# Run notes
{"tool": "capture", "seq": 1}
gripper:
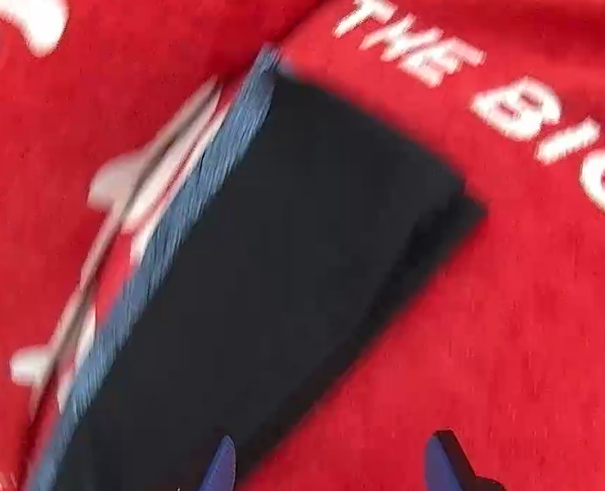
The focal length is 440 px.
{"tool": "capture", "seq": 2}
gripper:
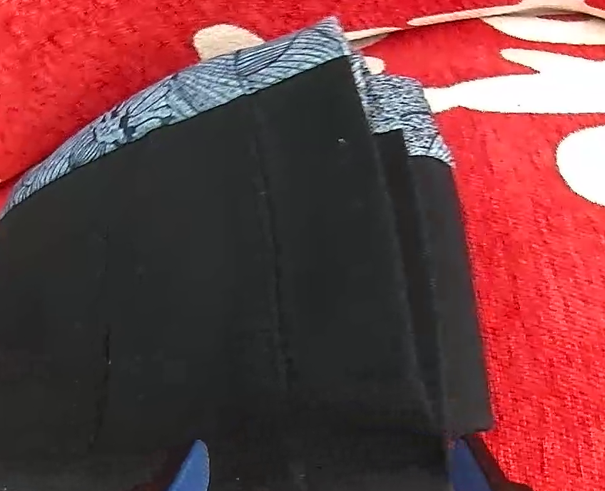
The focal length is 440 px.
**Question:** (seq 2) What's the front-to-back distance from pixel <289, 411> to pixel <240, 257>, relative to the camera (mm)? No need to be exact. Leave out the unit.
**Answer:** 24

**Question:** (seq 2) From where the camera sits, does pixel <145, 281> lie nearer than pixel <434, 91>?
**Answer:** yes

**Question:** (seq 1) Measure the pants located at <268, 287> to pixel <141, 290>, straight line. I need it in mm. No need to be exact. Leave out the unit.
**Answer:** 104

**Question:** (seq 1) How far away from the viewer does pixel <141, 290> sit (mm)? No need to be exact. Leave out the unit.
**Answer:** 257

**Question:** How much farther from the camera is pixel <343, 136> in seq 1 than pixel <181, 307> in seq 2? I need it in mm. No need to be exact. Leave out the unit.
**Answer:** 41

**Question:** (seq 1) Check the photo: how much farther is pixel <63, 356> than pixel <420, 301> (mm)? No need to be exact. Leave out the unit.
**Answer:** 201

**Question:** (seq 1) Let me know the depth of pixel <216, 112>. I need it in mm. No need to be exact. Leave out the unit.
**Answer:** 292

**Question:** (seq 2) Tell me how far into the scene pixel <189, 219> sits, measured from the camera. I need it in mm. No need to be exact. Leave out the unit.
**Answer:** 162

